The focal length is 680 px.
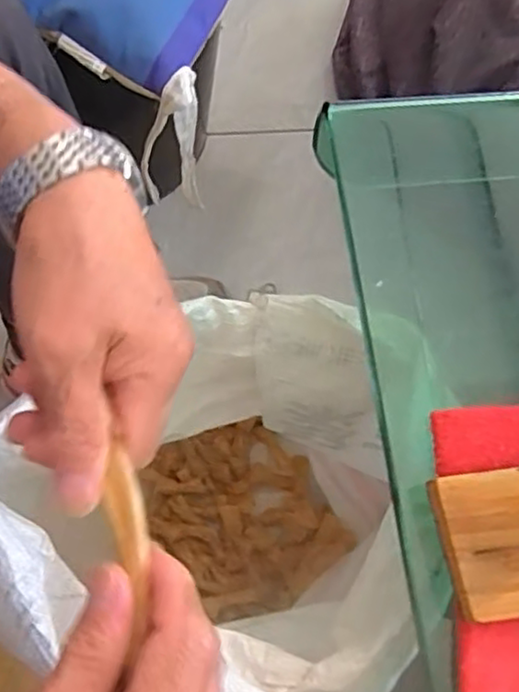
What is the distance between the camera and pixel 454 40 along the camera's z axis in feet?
2.346

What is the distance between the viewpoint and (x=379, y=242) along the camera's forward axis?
0.522 m

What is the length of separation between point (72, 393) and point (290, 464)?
53.3cm

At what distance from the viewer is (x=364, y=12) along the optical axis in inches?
34.06

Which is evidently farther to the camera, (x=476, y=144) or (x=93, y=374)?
(x=476, y=144)

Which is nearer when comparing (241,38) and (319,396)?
(319,396)

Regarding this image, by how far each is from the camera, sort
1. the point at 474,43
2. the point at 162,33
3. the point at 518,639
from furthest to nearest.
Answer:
the point at 474,43 → the point at 162,33 → the point at 518,639

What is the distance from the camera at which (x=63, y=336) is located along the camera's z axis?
240 mm

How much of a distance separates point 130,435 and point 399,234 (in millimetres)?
315

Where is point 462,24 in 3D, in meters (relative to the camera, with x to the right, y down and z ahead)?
(0.202, -0.326, 0.703)

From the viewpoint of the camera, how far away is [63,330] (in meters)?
0.240

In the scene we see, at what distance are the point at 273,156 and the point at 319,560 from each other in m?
0.500

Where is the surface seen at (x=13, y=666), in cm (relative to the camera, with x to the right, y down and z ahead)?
(-24.6, 31.8, 67.2)

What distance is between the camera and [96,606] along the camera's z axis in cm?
24.6

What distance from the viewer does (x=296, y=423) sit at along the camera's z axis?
0.569 m

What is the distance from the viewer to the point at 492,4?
26.83 inches

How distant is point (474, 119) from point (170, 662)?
0.366 meters

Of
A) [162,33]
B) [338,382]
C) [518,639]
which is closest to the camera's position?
[518,639]

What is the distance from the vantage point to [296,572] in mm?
699

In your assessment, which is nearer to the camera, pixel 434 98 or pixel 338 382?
pixel 434 98

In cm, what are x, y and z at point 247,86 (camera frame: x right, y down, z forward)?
(-1.9, -36.0, 92.5)

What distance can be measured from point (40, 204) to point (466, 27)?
0.606m

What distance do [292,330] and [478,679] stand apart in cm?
25.4
